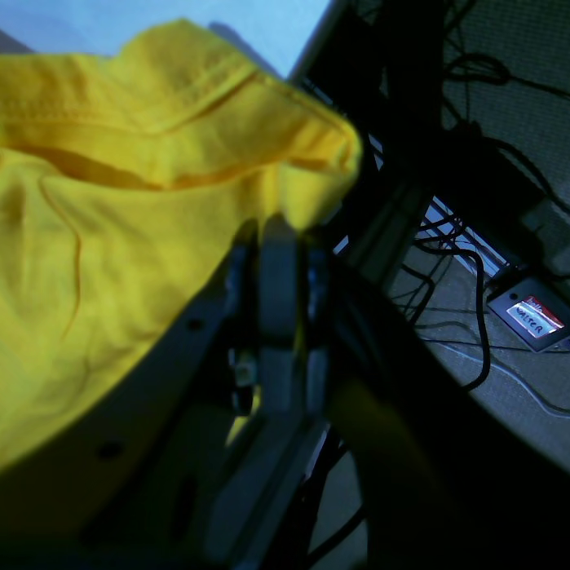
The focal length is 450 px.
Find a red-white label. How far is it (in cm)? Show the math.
Position in the image: (528, 312)
Opposite edges: (518, 302), (551, 333)
Size in the image = √((551 - 518)² + (333 - 302)²) = 45 px
Physical size ≈ 7.0 cm
Depth = focal length · physical size / size in the image = 450 · 7.0 / 45 = 70.0 cm
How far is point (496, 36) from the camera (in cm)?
54.9
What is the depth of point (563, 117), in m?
0.56
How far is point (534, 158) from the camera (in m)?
0.60
